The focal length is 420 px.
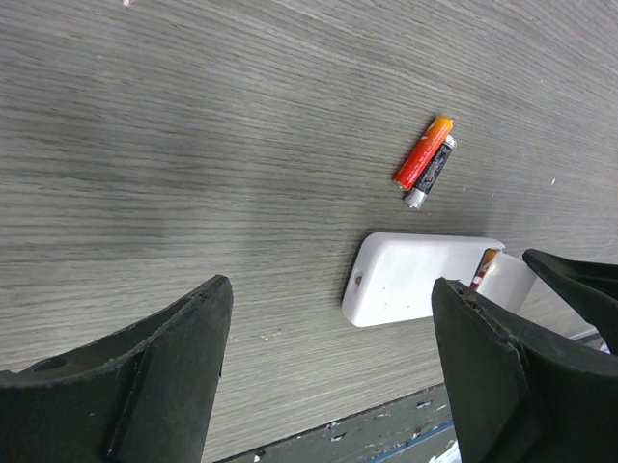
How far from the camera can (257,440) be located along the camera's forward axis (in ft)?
0.82

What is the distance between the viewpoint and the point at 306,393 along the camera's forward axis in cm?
25.7

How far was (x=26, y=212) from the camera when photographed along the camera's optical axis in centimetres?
14.0

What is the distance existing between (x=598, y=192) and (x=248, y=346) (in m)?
0.36

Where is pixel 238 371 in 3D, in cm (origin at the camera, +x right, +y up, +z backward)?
(-3.5, -7.2, -21.9)

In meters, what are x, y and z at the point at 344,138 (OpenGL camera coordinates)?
(0.017, 0.043, -0.193)

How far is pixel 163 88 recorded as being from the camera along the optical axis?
145 mm

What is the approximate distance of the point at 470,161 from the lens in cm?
25.0

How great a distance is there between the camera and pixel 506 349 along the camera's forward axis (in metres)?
0.08

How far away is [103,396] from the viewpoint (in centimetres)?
6.8

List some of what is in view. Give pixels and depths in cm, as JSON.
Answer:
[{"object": "red-orange battery", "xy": [425, 153], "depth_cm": 21.3}, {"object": "remote", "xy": [414, 280], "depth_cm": 23.9}]

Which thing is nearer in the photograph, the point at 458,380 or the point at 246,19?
the point at 458,380

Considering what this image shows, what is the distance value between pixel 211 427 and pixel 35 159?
0.521 ft

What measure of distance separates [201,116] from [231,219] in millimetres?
45

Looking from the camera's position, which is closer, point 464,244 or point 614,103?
point 464,244

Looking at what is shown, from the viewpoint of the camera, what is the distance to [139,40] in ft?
0.45

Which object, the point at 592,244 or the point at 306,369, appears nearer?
the point at 306,369

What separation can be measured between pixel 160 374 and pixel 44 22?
0.10 m
